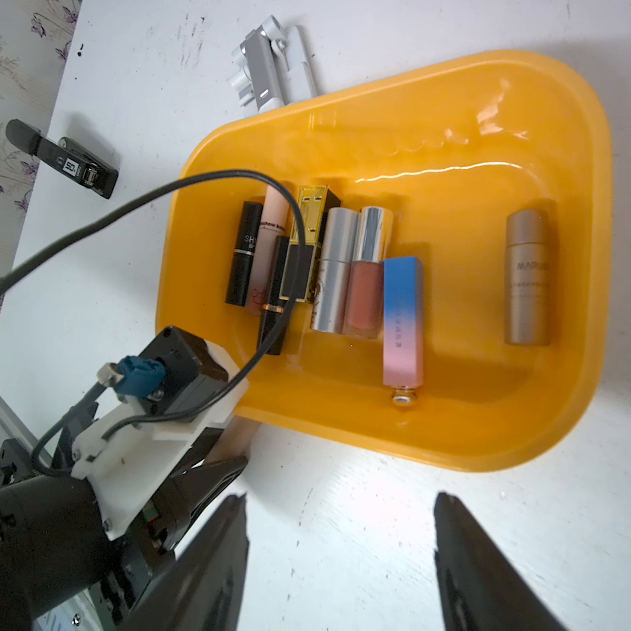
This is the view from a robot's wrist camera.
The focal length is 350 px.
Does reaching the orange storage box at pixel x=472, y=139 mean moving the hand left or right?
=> Right
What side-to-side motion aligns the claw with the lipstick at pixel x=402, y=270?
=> Right 3.8 centimetres
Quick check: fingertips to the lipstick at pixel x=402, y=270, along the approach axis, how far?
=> Approximately 12.9 centimetres
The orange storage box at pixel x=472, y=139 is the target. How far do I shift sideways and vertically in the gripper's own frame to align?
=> Right 7.5 centimetres / up 8.1 centimetres
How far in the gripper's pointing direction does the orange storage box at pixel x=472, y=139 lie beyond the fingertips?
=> Approximately 15.1 centimetres
